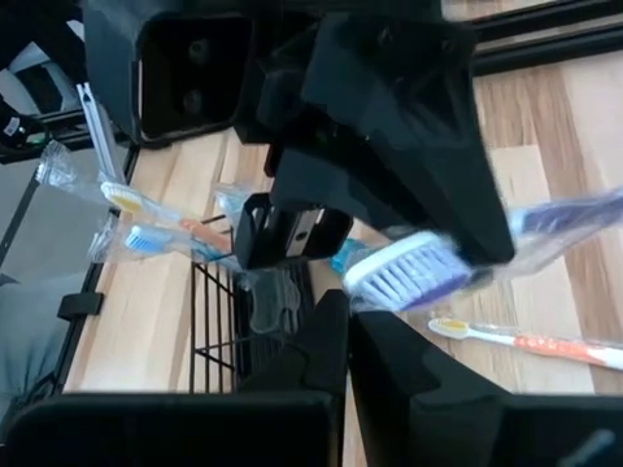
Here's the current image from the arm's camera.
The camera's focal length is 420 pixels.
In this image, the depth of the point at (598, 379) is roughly 31 centimetres.
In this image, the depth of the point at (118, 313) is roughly 47 centimetres.
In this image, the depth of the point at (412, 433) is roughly 6 centimetres.
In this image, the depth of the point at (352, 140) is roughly 15 centimetres.
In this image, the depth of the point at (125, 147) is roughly 60 centimetres.
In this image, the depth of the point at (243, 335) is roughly 40 centimetres.
